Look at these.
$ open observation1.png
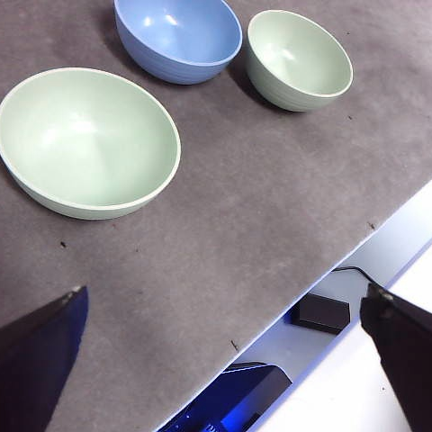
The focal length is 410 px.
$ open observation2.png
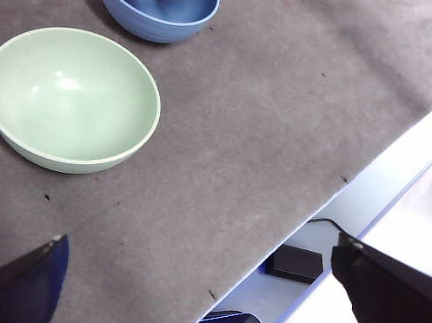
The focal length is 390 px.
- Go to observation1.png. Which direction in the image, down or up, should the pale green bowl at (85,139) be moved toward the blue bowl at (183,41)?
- Up
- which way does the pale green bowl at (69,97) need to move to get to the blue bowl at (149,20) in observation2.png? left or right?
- Right
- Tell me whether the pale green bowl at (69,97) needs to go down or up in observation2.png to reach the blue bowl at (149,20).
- Up
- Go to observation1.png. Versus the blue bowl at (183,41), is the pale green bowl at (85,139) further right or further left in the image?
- Left
